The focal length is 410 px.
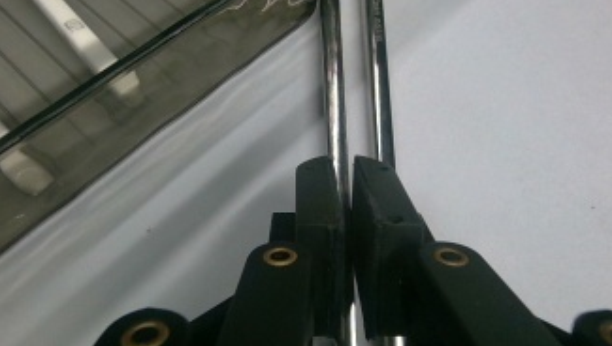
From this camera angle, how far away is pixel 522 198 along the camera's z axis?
0.394 ft

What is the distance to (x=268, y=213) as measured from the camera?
0.367 ft

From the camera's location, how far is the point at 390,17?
0.482ft

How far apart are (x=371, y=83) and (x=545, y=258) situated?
7.2 centimetres

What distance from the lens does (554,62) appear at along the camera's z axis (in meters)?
0.144

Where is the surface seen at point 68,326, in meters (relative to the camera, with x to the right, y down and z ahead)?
(-0.056, 0.036, 0.096)

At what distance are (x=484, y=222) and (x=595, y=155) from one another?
0.156 ft

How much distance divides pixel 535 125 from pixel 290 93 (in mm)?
80

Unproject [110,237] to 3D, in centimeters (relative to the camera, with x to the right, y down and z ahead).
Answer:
(-5.1, 1.7, 10.5)

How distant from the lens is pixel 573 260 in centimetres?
11.3

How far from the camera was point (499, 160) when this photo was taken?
0.410 ft

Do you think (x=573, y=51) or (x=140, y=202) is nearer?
(x=140, y=202)

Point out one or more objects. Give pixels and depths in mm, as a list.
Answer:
- white table [545,173]: 124 mm

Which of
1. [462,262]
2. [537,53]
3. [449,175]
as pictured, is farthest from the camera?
[537,53]

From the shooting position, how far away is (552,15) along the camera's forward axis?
15.4 cm

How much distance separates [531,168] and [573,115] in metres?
0.028

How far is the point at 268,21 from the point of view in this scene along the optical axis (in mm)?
126

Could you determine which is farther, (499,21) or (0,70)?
(499,21)
